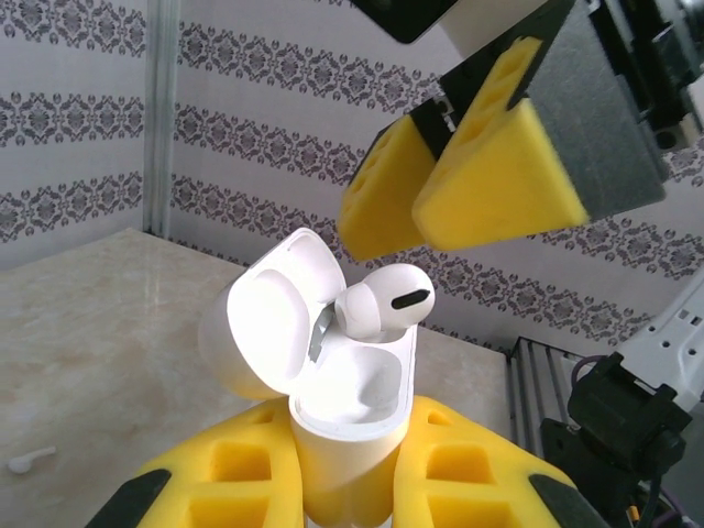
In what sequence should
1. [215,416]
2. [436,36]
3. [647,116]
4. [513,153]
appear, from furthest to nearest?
[436,36] > [215,416] > [647,116] > [513,153]

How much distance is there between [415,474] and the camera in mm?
63

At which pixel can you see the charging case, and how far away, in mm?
(352, 435), 67 mm

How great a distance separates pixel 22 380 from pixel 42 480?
0.134m

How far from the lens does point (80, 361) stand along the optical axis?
47.4 centimetres

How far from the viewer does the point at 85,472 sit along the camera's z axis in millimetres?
357

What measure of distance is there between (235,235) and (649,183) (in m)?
0.785

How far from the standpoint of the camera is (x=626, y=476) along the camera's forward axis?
15.50 inches

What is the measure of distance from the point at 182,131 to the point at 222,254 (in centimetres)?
24.4

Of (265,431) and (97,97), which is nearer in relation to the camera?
(265,431)

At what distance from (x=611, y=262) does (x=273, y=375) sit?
0.718m

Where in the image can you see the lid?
(270, 330)

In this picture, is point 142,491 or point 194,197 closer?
point 142,491

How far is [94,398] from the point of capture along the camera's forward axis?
429 mm

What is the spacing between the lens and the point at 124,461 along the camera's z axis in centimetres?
37.3

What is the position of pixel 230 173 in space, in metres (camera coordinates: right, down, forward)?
(-0.212, -0.176, 0.804)

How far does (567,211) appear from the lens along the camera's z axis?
0.105 meters

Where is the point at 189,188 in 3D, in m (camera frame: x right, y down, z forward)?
(-0.301, -0.154, 0.840)

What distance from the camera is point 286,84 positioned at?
2.350 ft
